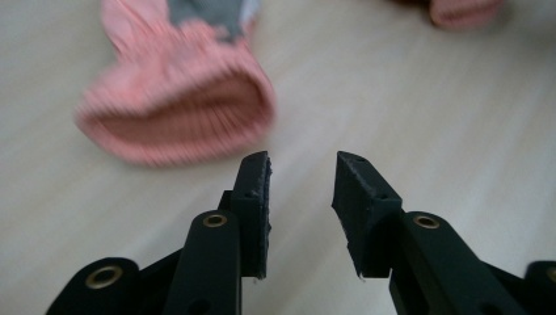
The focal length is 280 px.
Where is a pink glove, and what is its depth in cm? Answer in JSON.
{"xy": [176, 108], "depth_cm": 13.8}
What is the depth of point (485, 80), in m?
0.21
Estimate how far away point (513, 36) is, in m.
0.23
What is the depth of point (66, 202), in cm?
15.4
